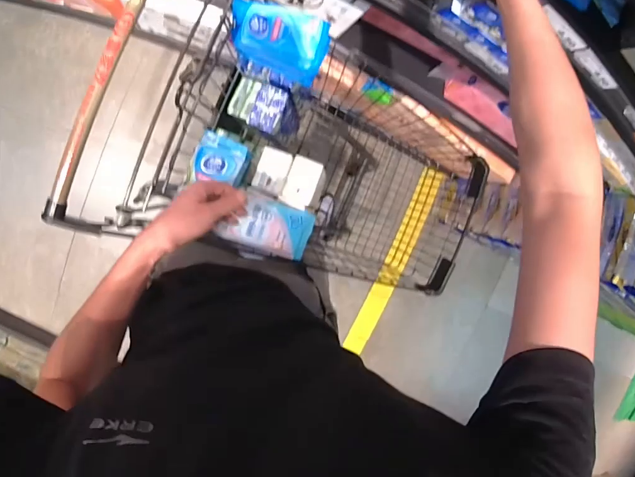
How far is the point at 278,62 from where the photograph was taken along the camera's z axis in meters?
0.58

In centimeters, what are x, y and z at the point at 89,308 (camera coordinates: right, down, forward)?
(-24.4, 7.7, 36.3)

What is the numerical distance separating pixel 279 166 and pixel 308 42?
0.22 m

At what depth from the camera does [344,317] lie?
5.064ft

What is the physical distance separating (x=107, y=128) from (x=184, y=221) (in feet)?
3.30

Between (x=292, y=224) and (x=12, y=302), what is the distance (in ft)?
4.40

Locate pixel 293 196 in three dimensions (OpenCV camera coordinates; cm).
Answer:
(-4.0, -7.2, 67.1)

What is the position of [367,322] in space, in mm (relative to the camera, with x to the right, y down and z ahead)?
(214, 346, 1586)

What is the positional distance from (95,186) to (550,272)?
1.35 m

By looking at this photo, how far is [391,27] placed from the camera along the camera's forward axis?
85.6cm

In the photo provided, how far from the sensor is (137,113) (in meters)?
1.17

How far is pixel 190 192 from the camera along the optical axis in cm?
44.4

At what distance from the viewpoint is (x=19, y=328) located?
3.789 ft

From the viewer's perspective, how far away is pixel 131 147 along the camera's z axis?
3.991 ft

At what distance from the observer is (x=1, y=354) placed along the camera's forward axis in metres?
0.98

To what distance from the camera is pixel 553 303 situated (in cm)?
22.2
